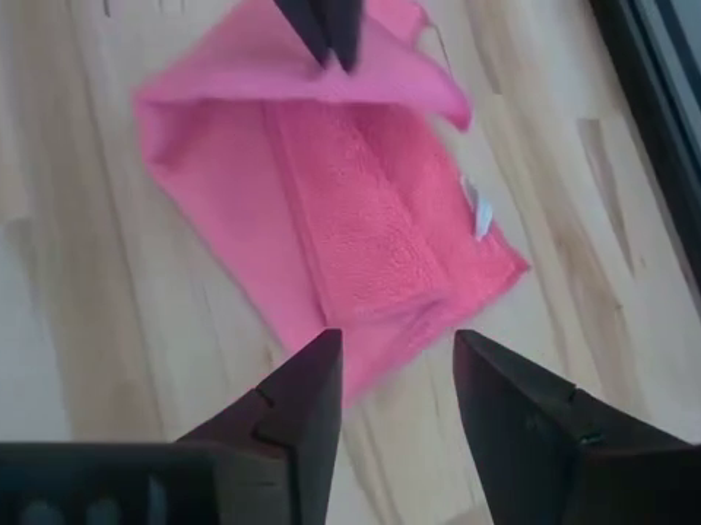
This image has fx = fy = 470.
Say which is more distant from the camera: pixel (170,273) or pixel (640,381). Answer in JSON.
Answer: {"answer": "pixel (640,381)"}
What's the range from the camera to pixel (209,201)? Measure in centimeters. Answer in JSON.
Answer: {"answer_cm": 23.2}
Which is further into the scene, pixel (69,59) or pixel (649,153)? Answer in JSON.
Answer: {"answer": "pixel (649,153)"}
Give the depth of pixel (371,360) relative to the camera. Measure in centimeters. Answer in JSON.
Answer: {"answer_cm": 23.5}
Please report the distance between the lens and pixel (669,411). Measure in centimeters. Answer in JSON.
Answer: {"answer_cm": 27.5}
